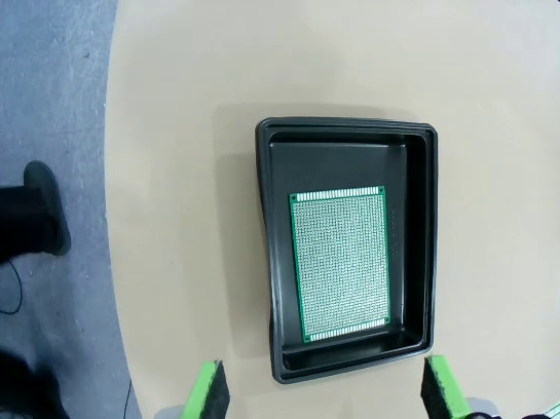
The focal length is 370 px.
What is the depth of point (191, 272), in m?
0.26
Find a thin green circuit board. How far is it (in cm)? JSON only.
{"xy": [339, 225], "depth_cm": 28.9}
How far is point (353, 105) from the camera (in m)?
0.28
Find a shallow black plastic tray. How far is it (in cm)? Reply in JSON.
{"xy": [305, 154], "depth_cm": 27.0}
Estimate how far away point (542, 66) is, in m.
0.35
